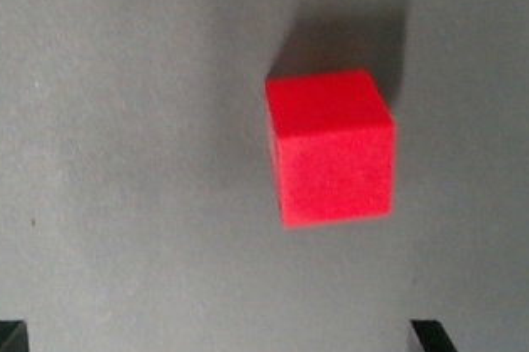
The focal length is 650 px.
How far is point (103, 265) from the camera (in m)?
0.26
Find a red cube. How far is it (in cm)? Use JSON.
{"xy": [331, 123], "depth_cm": 19.3}
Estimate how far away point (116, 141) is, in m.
0.23
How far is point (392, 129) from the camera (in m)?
0.19
